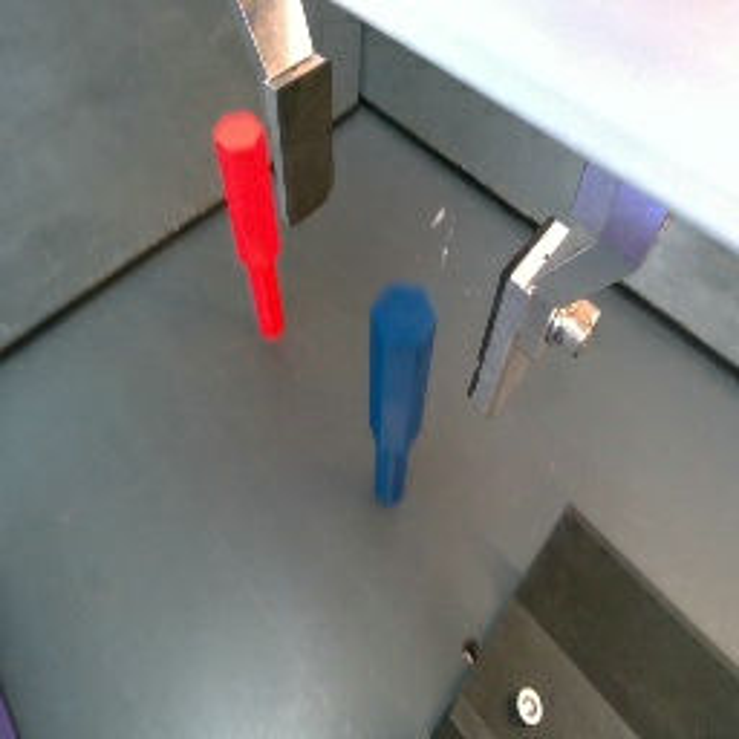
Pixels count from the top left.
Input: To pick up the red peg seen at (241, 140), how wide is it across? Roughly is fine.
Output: 2 centimeters
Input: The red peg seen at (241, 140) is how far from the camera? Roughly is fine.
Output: 20 centimeters
